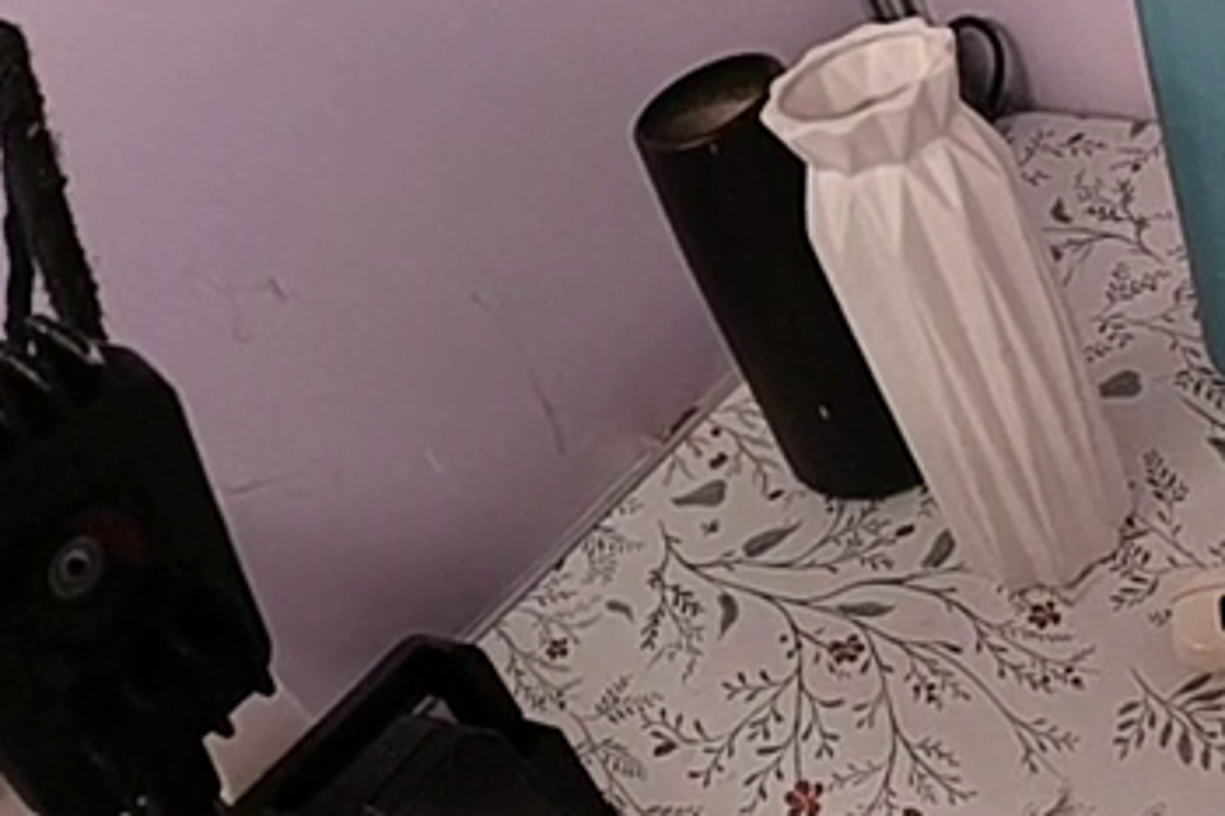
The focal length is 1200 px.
proximity winner the white ridged vase vs the black cylinder	the white ridged vase
the white ridged vase width (real)	73 mm
line length the white ridged vase located at (x=922, y=236) to the black cylinder located at (x=729, y=183)	111 mm
